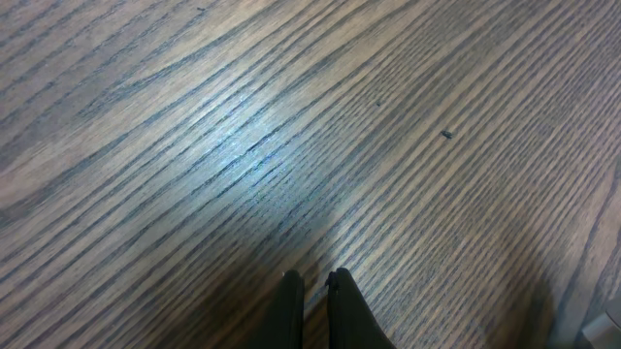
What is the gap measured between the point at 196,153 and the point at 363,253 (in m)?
0.068

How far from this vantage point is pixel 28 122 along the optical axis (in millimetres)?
100

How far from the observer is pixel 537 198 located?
0.130 meters

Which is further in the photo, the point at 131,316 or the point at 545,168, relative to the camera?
the point at 545,168

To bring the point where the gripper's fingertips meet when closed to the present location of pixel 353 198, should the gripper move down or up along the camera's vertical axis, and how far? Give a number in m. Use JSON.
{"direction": "up", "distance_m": 0.025}

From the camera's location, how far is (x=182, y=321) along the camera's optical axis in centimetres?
9.8

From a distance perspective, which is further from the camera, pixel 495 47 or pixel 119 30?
pixel 495 47

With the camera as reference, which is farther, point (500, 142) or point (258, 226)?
point (500, 142)

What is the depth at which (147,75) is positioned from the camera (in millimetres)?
110

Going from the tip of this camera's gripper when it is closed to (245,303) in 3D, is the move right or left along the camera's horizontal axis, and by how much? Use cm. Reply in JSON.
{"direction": "left", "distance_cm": 2.1}

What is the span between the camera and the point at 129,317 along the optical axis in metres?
0.096

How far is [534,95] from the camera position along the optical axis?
0.139m

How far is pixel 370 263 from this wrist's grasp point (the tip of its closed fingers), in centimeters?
2.8

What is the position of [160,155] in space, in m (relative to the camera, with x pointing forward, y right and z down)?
(0.106, -0.051, -0.007)

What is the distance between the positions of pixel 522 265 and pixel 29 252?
0.172 metres

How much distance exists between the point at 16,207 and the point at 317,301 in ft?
0.324

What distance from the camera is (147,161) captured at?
0.343 ft

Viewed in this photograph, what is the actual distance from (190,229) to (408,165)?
8.3 cm

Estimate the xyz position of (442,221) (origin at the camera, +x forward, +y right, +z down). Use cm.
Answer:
(12.1, 5.0, 1.8)

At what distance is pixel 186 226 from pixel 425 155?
0.301ft

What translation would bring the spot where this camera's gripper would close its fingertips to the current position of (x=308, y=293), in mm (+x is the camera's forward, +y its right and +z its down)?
(12, 0, 6)

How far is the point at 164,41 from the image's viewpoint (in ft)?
0.370

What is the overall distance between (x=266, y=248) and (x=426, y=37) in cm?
10.9

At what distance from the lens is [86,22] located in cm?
10.9

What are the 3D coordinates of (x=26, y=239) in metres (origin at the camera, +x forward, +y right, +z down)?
(0.094, -0.086, 0.020)
